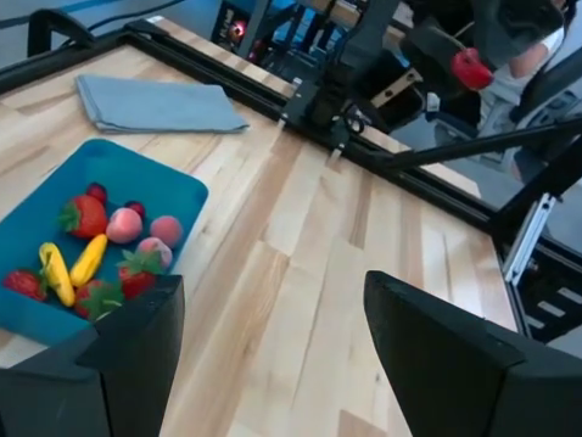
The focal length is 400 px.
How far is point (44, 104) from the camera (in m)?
0.496
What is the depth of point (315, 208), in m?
0.547
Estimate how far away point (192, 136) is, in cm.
56.3
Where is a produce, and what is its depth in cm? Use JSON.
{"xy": [55, 270], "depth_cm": 32.2}
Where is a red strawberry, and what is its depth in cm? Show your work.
Position in the image: (82, 217)
Endpoints: (65, 207), (105, 227)
Size in the image = sqrt((105 - 65)^2 + (227 - 207)^2) = 45 px
Real size ≈ 3.9 cm
Depth = focal length * real size / size in the image = 400 * 3.9 / 45 = 34.7 cm
